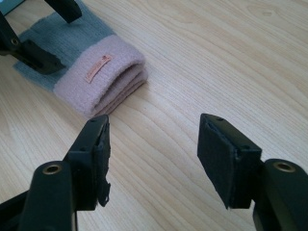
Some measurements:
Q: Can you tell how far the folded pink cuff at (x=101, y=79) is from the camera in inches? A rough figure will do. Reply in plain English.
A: About 7 inches from the camera.
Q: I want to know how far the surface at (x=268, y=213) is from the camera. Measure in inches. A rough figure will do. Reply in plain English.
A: That's 3 inches.
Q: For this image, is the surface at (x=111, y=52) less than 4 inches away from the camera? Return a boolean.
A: False
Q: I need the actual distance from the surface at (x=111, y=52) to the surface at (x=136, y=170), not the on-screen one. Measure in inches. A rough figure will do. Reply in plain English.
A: They're about 4 inches apart.
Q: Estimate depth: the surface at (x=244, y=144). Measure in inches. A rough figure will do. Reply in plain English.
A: Looks like 3 inches.
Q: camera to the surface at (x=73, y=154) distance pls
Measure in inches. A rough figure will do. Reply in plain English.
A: It's 3 inches away.
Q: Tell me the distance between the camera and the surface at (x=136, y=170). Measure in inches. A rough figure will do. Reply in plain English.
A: Approximately 7 inches.
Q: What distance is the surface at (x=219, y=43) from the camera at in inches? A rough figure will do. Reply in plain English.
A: The camera is 9 inches from the surface at (x=219, y=43).
